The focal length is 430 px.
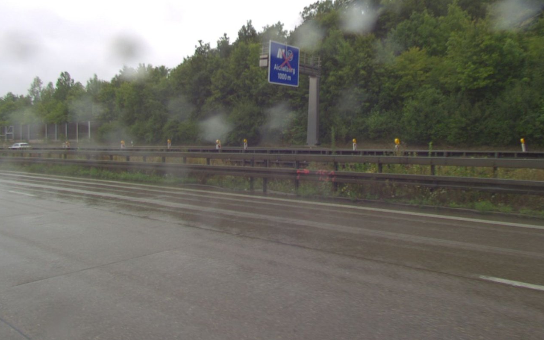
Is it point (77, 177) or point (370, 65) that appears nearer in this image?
point (77, 177)

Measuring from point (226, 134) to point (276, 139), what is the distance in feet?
21.5

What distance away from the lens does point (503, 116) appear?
31422mm

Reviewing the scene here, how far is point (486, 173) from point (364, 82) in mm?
31834

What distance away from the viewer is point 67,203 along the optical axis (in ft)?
34.4

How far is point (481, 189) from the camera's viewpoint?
31.7 feet

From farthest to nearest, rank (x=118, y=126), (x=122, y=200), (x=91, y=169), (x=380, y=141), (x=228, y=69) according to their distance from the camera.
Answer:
(x=118, y=126) → (x=228, y=69) → (x=380, y=141) → (x=91, y=169) → (x=122, y=200)

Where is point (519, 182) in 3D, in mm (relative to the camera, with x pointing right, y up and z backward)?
(5169, -249, -9192)

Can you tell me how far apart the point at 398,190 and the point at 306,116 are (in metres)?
31.9

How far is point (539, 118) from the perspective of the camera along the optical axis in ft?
97.0

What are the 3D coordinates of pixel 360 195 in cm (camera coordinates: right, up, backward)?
(225, -62, -1100)

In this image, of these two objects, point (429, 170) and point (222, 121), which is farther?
point (222, 121)

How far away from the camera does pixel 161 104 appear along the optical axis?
201ft

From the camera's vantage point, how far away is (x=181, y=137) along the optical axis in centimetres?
5362

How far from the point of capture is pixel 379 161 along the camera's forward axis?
37.1 ft

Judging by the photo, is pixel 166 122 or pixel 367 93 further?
pixel 166 122

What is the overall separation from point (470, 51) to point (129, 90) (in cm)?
5219

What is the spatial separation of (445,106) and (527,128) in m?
6.77

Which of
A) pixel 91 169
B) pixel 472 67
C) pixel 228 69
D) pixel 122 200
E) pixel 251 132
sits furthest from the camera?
pixel 228 69

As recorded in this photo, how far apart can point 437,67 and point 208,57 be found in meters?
34.9

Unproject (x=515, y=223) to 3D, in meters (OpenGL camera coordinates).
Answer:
(4.89, -1.02, -8.89)

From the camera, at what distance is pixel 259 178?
15.0 meters

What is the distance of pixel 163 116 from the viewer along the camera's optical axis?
186ft
